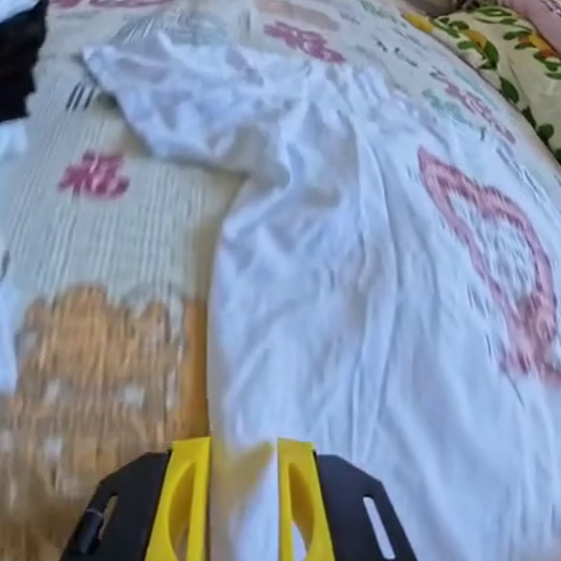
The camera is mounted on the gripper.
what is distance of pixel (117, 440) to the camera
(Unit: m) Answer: Looks like 0.168 meters.
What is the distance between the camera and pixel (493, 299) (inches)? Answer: Maybe 14.2 inches.
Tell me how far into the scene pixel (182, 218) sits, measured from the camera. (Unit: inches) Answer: Its depth is about 10.7 inches.
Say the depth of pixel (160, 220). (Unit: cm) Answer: Close to 26.5 centimeters.
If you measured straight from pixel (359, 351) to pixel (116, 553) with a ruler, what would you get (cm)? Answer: Straight line: 21.2 centimeters.
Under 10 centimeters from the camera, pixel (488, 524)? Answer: no
